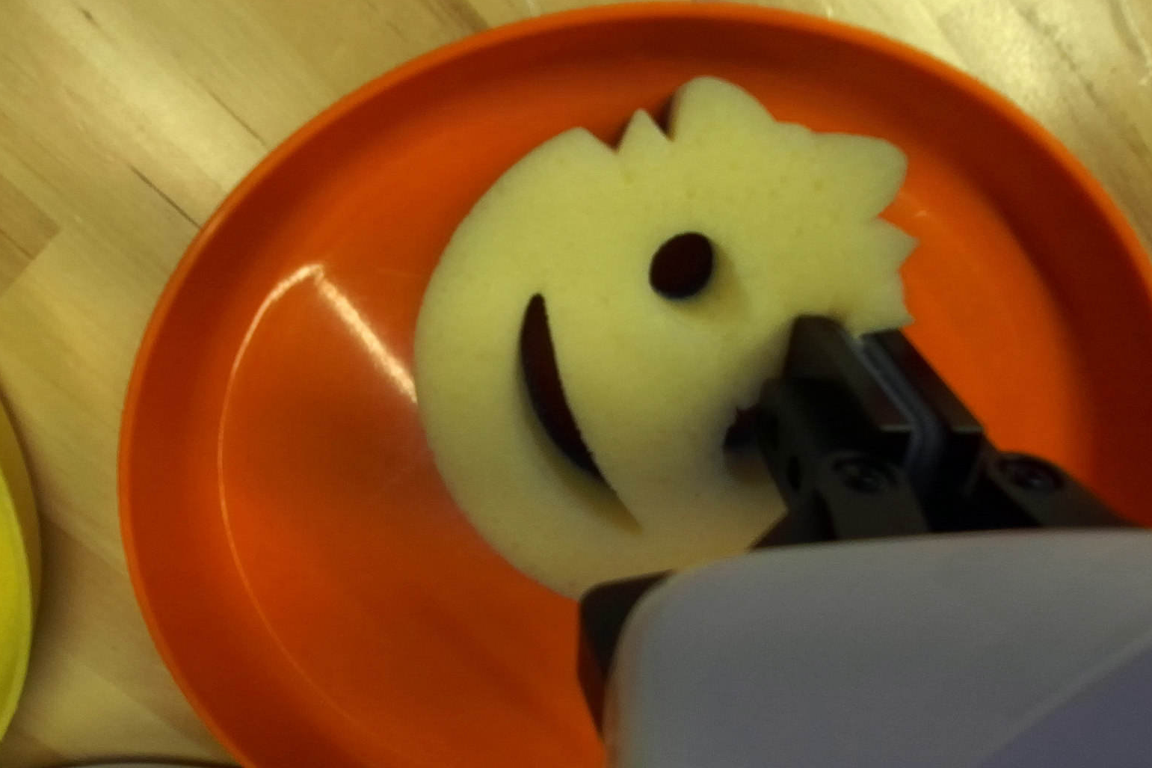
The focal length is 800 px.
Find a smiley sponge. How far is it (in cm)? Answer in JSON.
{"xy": [639, 262], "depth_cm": 15.6}
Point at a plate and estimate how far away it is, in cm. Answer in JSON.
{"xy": [365, 648], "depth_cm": 23.0}
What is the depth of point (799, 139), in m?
0.149
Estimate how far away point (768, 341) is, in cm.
15.6
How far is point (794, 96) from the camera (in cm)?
16.8
